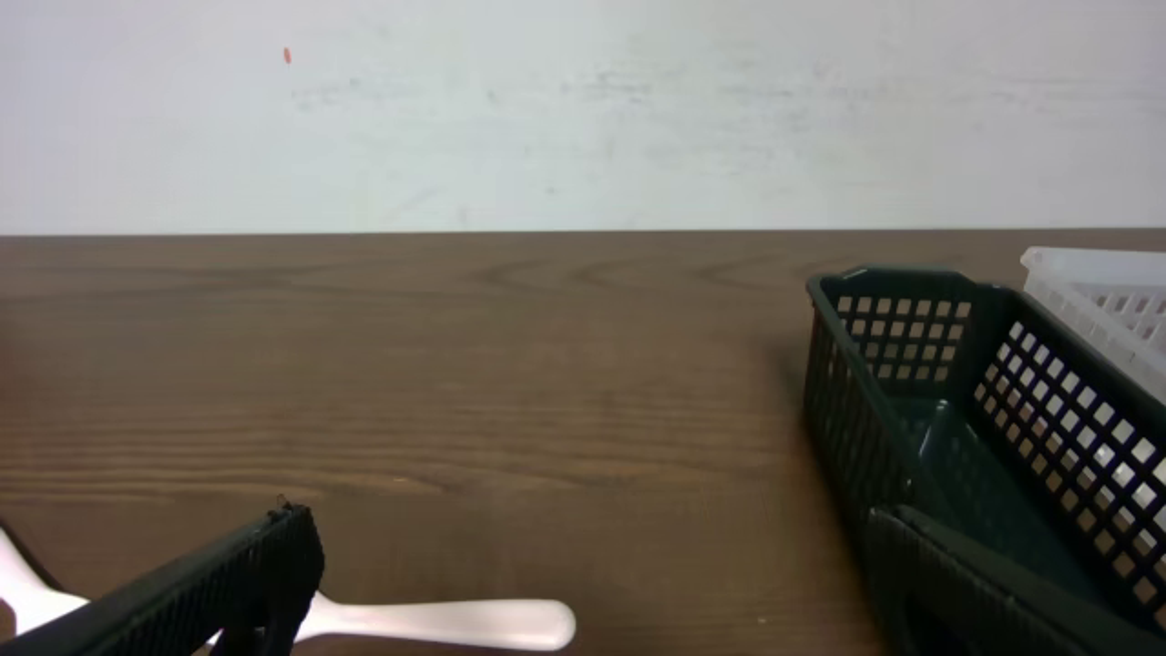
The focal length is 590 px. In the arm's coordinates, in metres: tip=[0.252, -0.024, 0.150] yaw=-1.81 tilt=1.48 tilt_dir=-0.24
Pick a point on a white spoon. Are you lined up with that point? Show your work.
White spoon: at (529, 625)
Where the gripper would land if it went straight down: below the image
Gap right in the image ~ -0.018 m
Gap up in the image ~ 0.085 m
Image right, in the arm's axes = (cos(yaw), sin(yaw)) = (cos(-1.81), sin(-1.81)) = (-0.237, -0.972)
Image up, in the arm's axes = (-sin(yaw), cos(yaw)) = (0.972, -0.237)
Move = gap right * image right + gap up * image up = -0.018 * (-0.237, -0.972) + 0.085 * (0.972, -0.237) = (0.087, -0.003) m
Goal = tip + move = (0.252, -0.024) + (0.087, -0.003) = (0.339, -0.027) m
Distance to move = sqrt(0.087**2 + (-0.003)**2) = 0.087 m
Lined up (within 0.02 m)? 0.087 >= 0.02, so no
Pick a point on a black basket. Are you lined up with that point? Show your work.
Black basket: at (990, 436)
Where the gripper would land if it went straight down: below the image
Gap right in the image ~ 0.243 m
Gap up in the image ~ 0.197 m
Image right, in the arm's axes = (cos(yaw), sin(yaw)) = (cos(-1.81), sin(-1.81)) = (-0.237, -0.972)
Image up, in the arm's axes = (-sin(yaw), cos(yaw)) = (0.972, -0.237)
Move = gap right * image right + gap up * image up = 0.243 * (-0.237, -0.972) + 0.197 * (0.972, -0.237) = (0.134, -0.283) m
Goal = tip + move = (0.252, -0.024) + (0.134, -0.283) = (0.386, -0.307) m
Distance to move = sqrt(0.134**2 + (-0.283)**2) = 0.313 m
Lined up (within 0.02 m)? 0.313 >= 0.02, so no
